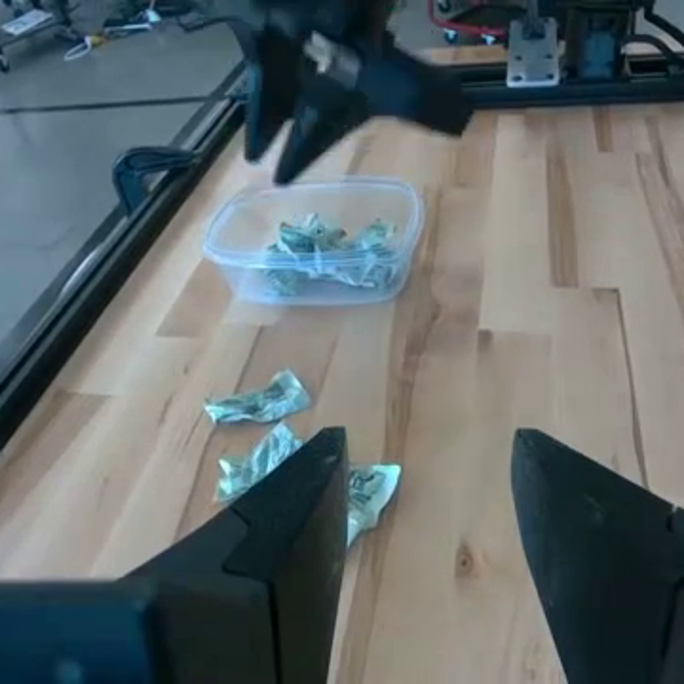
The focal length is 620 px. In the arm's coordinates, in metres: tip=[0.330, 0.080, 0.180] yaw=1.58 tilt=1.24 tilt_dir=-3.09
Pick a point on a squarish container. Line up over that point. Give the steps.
Squarish container: at (352, 202)
Going straight down, the gripper lands: below the image
Error right in the image: about -0.047 m
Error up in the image: about 0.376 m
Image right, in the arm's axes = (cos(yaw), sin(yaw)) = (cos(1.58), sin(1.58)) = (-0.009, 1.000)
Image up, in the arm's axes = (-sin(yaw), cos(yaw)) = (-1.000, -0.009)
Move = error right * image right + error up * image up = -0.047 * (-0.009, 1.000) + 0.376 * (-1.000, -0.009) = (-0.376, -0.050) m
Target = tip + move = (0.330, 0.080) + (-0.376, -0.050) = (-0.046, 0.030) m
Distance to move = sqrt((-0.376)^2 + (-0.050)^2) = 0.379 m
Lined up already (within 0.02 m)? 0.379 >= 0.02, so no
